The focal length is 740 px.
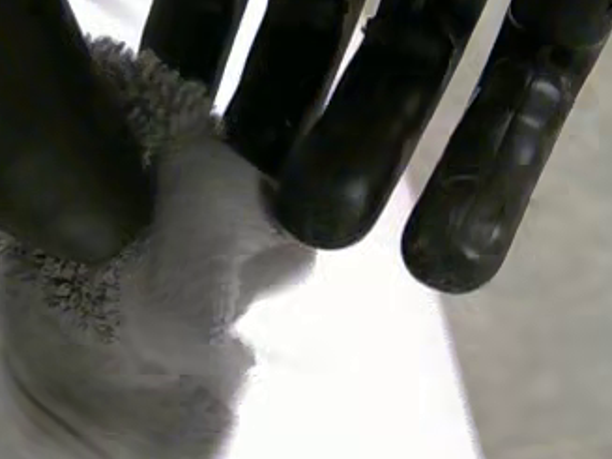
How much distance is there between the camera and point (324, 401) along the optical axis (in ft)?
1.377

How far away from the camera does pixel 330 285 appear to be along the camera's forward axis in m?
0.487

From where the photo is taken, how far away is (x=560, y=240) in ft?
2.143

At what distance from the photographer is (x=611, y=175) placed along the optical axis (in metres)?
0.650

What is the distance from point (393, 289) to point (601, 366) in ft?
0.576

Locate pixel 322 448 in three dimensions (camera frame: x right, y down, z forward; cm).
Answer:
(0.9, 11.9, 39.8)

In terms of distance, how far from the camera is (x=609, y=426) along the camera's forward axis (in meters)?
0.584

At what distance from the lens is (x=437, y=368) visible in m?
0.611

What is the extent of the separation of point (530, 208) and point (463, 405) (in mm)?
184

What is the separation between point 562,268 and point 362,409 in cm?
26.9

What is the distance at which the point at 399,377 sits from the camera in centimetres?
53.3

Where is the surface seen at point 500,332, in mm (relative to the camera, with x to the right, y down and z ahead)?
(167, 90, 653)

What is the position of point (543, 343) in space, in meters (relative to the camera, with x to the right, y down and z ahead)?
(0.197, 0.096, 0.631)

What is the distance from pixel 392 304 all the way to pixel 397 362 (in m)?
0.052

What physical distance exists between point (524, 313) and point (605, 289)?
0.066 m

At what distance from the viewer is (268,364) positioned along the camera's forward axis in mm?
378

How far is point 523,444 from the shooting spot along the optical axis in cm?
61.1
